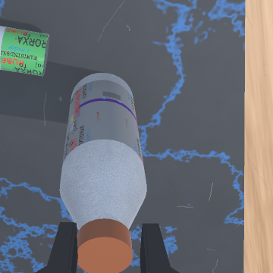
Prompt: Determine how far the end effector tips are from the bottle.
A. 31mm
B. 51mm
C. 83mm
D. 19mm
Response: C.

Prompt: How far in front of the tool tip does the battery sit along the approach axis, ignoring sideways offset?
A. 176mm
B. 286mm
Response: A.

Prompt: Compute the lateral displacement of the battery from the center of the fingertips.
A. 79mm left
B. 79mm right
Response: A.

